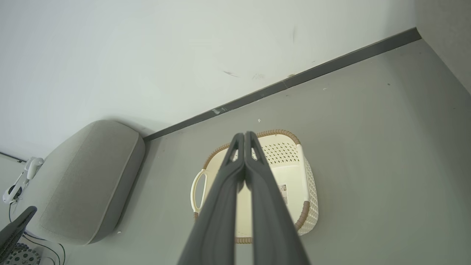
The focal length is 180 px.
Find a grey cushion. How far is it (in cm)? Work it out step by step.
Position in the image: (77, 190)
Opposite edges: (53, 241), (113, 121)
Apparent size = √((113 - 53)² + (241 - 121)²) = 134 px
Actual size ≈ 58.3 cm
Distance from the camera = focal length · actual size / apparent size = 180 · 58.3 / 134 = 78.3 cm
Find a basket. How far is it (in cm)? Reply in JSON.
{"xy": [280, 144], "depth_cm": 45.0}
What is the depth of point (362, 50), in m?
0.518
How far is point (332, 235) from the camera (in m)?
0.383
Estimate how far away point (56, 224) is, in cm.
69.2
